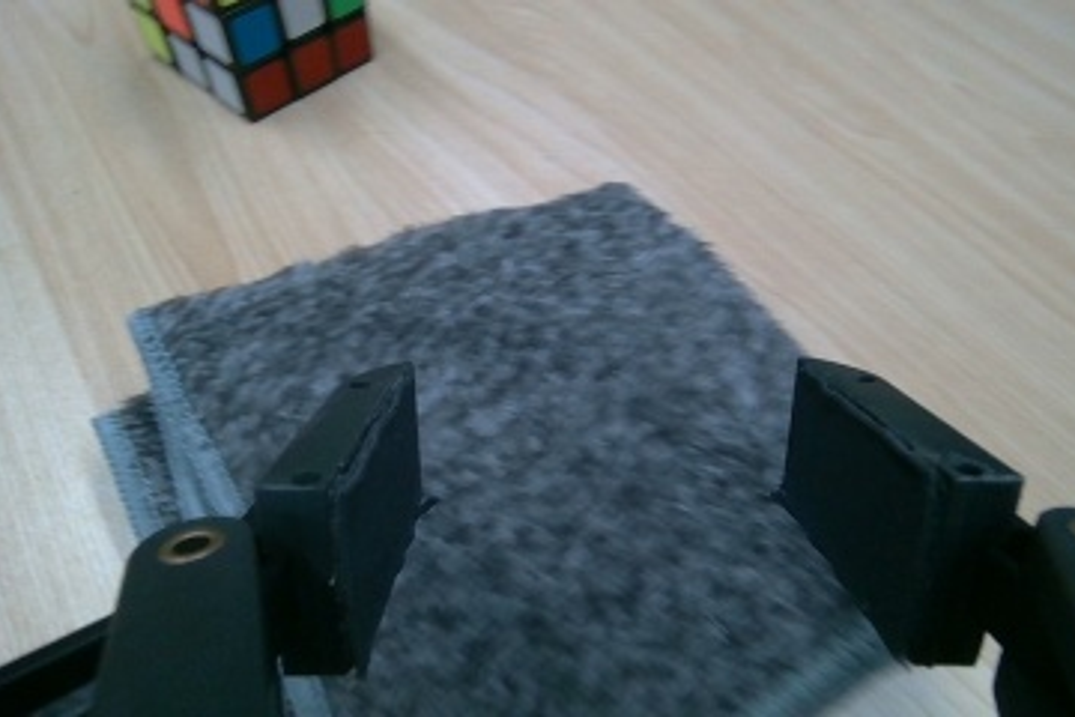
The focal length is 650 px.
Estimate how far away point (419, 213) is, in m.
0.204
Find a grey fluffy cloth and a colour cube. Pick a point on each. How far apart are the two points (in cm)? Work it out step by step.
Grey fluffy cloth: pixel (616, 590), depth: about 13.9 cm
Colour cube: pixel (261, 52), depth: about 20.8 cm
Offset across the image: about 18.3 cm
Depth offset = 20.8 - 13.9 = 6.9 cm
Straight-line distance = sqrt(offset across the image^2 + depth offset^2) = sqrt(18.3^2 + 6.9^2) = 19.6 cm
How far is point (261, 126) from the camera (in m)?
0.218
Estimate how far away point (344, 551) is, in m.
0.068
